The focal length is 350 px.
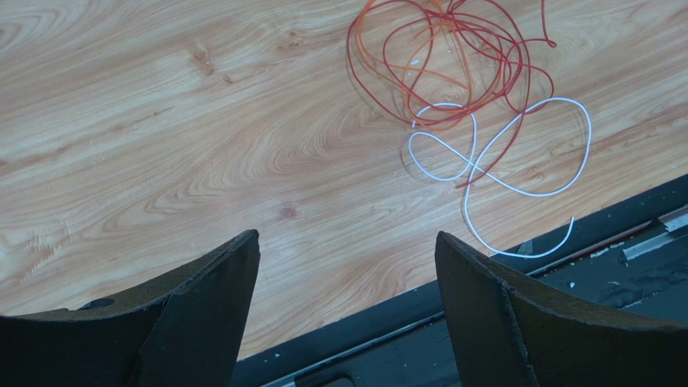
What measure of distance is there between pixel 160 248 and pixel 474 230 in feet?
1.013

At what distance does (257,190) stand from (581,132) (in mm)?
340

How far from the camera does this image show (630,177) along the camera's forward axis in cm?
36.6

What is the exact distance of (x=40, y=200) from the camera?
325 millimetres

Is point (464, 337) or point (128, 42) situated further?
point (128, 42)

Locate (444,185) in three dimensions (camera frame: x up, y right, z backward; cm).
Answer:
(1.1, 9.7, -35.2)

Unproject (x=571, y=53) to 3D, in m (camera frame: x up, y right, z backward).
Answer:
(0.152, 0.236, -0.365)

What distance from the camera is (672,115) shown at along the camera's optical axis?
37.1 centimetres

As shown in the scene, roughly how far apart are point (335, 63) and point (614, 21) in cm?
30.4

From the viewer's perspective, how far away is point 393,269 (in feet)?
1.137

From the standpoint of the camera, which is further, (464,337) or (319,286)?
(319,286)

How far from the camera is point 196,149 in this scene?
33.6cm

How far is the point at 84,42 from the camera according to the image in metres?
0.331

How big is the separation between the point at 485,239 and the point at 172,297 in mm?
329

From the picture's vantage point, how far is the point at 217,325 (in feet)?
0.335

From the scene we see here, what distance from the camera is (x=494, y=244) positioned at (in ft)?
1.161
